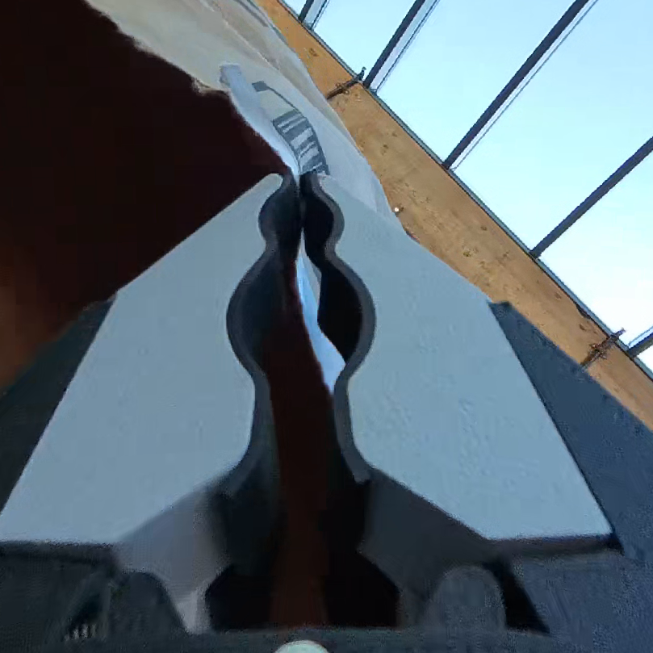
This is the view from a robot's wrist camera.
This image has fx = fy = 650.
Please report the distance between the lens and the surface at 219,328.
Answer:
9.1cm
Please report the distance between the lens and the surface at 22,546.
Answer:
6.7cm
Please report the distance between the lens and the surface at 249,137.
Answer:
14.7cm
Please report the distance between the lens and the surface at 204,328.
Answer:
9.1cm
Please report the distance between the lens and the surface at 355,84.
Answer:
447.3cm
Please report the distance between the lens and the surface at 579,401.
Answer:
8.2cm
